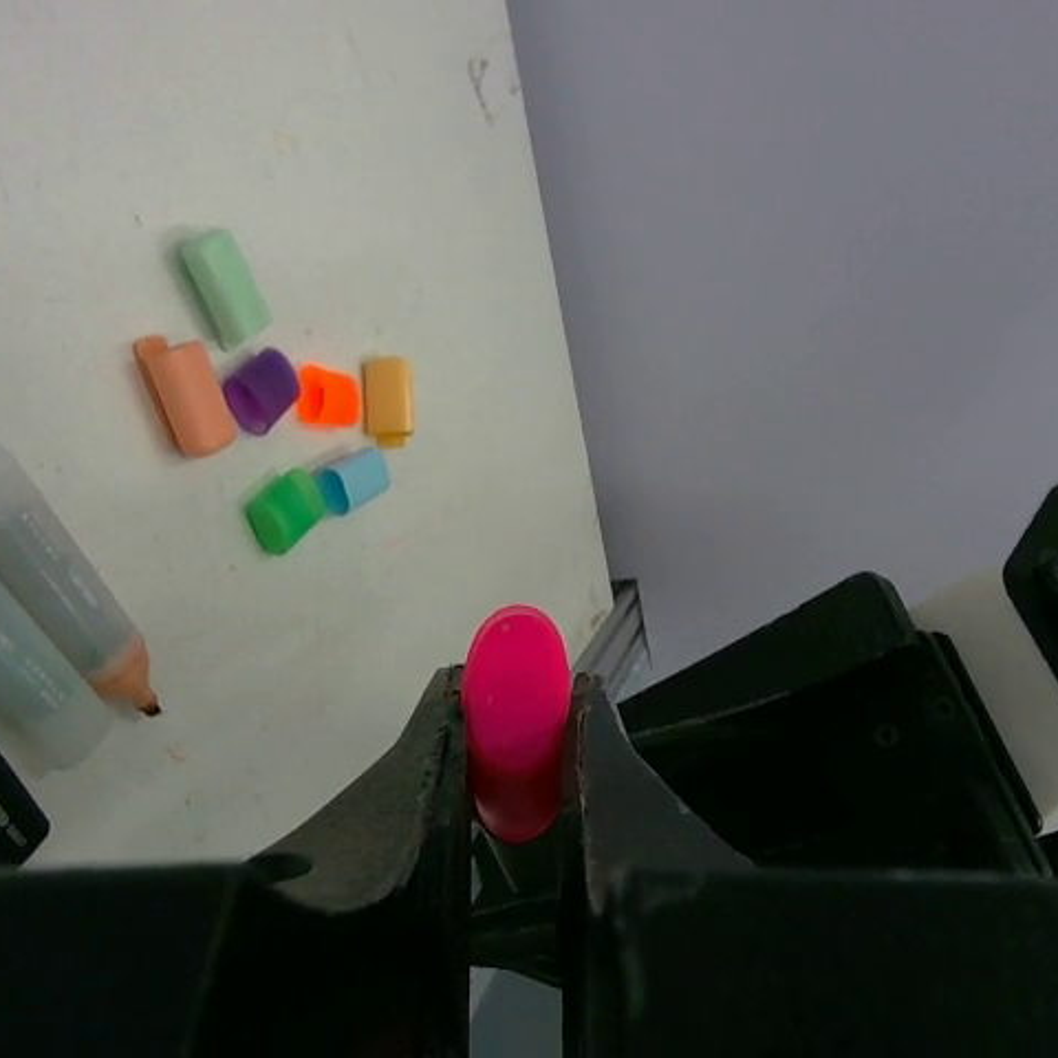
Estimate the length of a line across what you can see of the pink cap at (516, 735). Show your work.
Physical span ≈ 3.5 cm
Edges: (516, 607), (516, 843)
Span in the image = 843 - 607 = 236 px
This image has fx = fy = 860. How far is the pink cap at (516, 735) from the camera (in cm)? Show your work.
Distance from the camera = focal length * physical span / span in the image = 860 * 3.5 / 236 = 12.8 cm
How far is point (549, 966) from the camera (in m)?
0.194
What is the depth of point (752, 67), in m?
0.688
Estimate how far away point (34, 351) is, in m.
0.266
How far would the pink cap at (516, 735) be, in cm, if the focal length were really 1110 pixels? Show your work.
Distance from the camera = focal length * physical span / span in the image = 1110 * 3.5 / 236 = 16.5 cm
